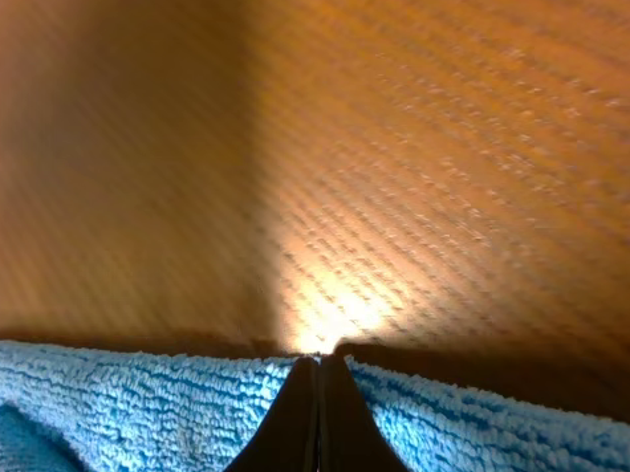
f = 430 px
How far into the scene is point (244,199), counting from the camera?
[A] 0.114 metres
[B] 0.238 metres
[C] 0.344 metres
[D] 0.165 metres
[A]
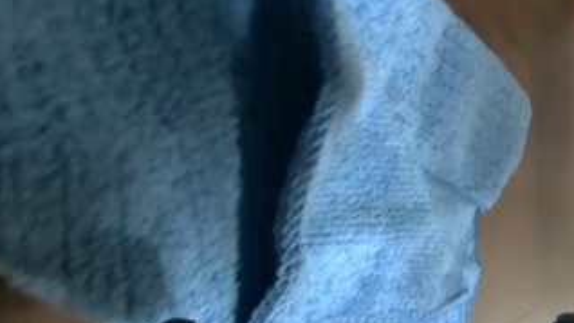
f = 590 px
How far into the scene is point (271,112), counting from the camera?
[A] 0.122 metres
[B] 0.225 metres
[A]
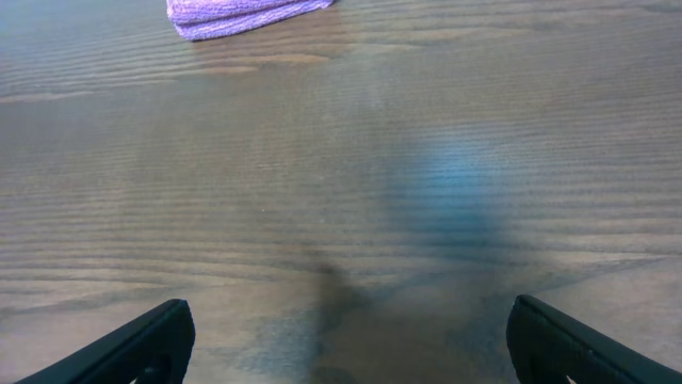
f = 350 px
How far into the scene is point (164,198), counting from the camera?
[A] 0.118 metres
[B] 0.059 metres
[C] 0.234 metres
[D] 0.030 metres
[C]
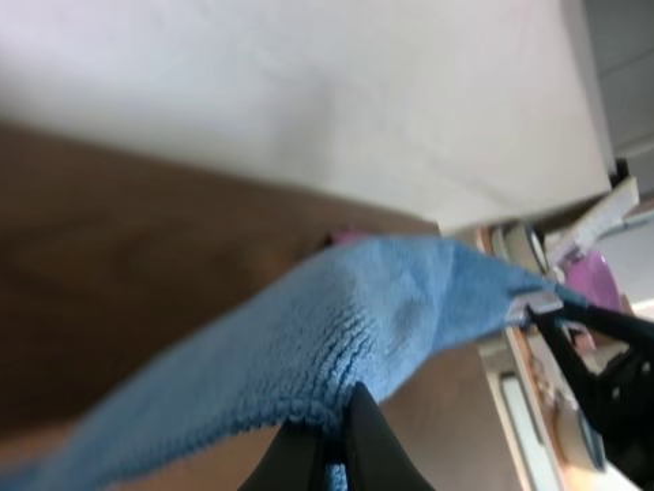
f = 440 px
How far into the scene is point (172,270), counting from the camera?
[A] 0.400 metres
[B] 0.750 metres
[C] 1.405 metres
[A]
